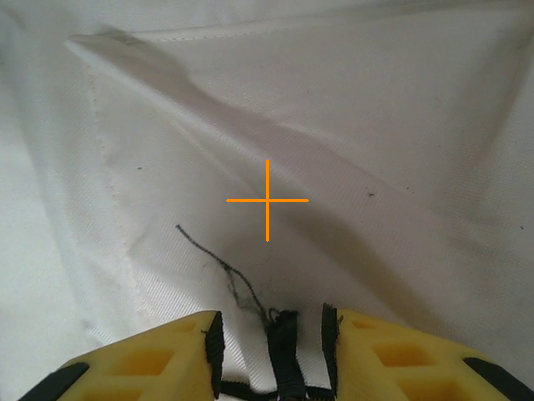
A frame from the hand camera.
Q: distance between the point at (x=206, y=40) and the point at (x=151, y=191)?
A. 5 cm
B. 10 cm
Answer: A. 5 cm
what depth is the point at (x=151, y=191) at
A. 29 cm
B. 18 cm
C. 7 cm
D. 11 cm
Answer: D. 11 cm
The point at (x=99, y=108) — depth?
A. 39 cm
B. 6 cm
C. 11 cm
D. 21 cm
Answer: C. 11 cm
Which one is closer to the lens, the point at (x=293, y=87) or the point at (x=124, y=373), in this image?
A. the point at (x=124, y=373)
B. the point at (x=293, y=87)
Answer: A. the point at (x=124, y=373)
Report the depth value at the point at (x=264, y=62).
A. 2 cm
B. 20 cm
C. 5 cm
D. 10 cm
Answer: D. 10 cm
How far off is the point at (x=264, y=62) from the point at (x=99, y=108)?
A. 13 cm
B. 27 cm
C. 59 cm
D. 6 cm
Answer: D. 6 cm
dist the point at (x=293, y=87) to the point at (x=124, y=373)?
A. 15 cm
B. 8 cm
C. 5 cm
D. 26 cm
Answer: B. 8 cm
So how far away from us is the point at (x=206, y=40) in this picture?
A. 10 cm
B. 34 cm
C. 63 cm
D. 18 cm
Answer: A. 10 cm
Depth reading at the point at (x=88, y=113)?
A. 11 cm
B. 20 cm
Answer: A. 11 cm
